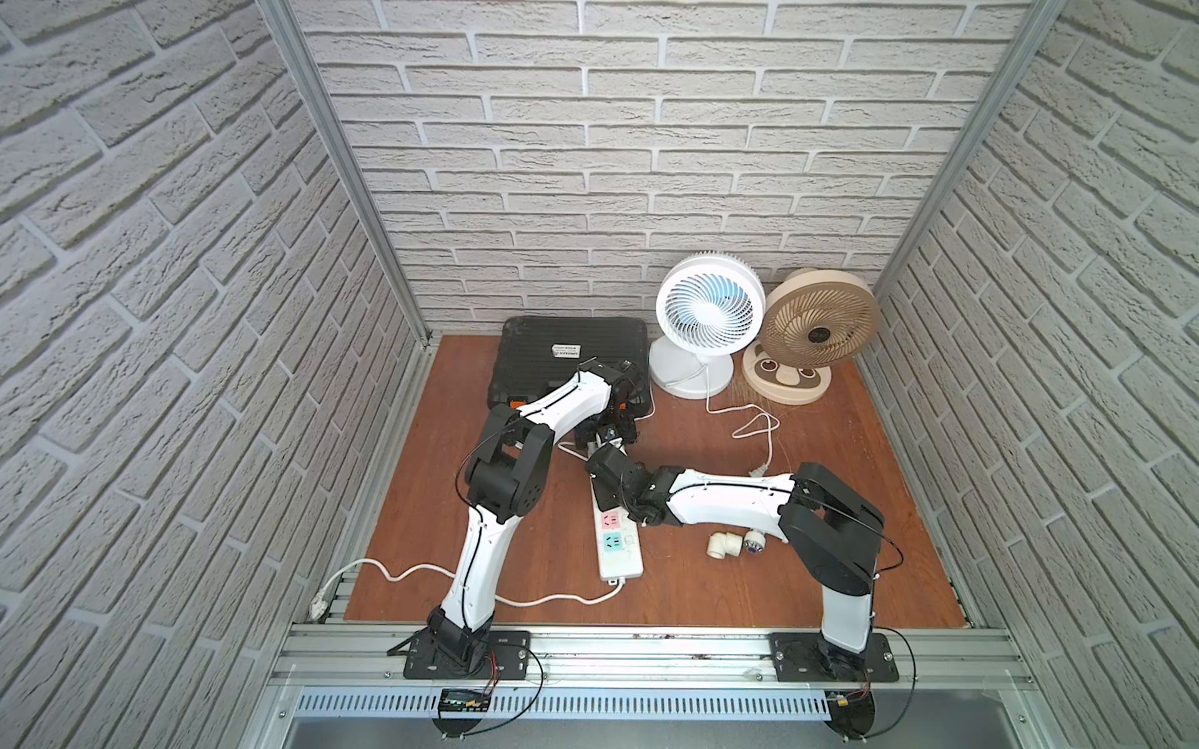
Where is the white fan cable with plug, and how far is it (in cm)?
(761, 470), 93.7 cm
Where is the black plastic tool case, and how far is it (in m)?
(531, 354), 1.081 m
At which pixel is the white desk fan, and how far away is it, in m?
(706, 314), 0.934 m
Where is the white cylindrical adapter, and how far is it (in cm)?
(720, 545), 84.7 cm
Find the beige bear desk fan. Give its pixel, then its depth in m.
(815, 323), 0.923 m
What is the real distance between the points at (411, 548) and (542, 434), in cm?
49.6
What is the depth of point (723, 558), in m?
0.85
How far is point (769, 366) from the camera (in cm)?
113.1
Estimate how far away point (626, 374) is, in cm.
84.6
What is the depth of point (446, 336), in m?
1.23
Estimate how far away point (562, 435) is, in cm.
64.0
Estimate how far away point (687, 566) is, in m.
0.85
